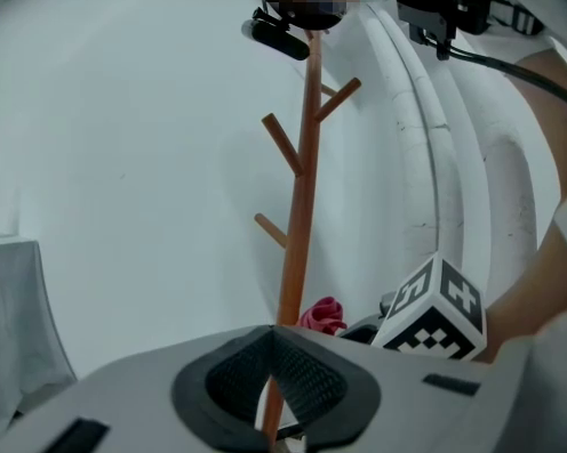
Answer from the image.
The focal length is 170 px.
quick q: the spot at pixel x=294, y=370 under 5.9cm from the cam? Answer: no
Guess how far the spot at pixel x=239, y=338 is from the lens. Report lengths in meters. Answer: 0.081m
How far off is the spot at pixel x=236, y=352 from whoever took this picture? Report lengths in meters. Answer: 0.066m
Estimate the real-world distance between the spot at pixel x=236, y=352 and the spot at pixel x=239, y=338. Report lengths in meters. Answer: 0.015m
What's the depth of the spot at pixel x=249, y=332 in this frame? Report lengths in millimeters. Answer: 88mm
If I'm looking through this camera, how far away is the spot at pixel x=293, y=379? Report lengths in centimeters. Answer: 7.4cm
